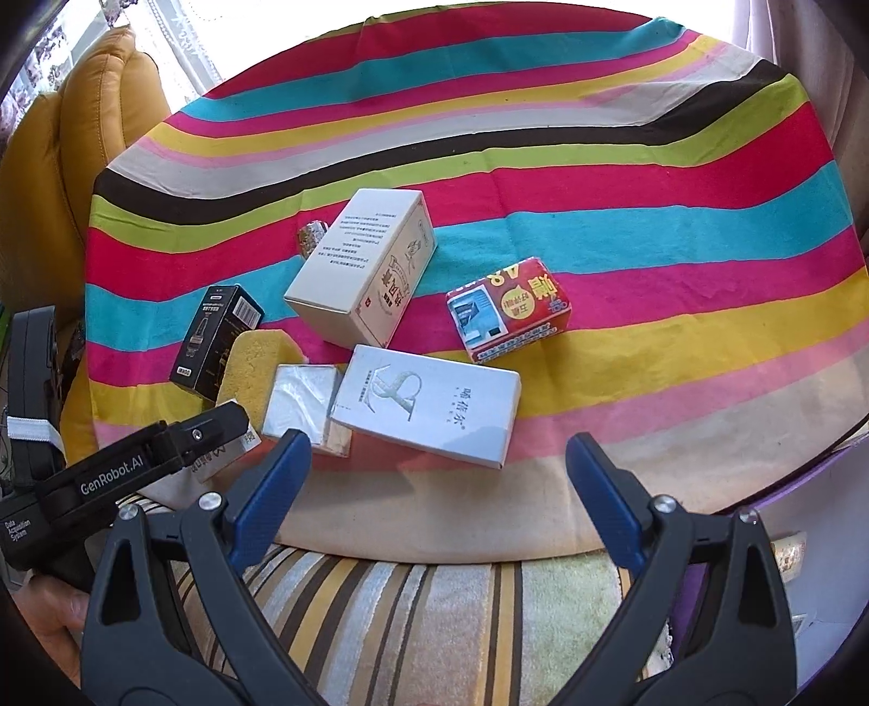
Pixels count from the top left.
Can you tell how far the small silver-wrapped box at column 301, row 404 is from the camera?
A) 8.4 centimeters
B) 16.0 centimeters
B)
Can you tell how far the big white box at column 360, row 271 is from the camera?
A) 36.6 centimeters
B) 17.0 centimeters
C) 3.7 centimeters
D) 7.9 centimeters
B)
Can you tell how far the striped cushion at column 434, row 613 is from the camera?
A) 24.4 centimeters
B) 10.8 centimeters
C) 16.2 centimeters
B)
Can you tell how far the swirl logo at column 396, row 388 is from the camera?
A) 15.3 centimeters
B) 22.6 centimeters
A)
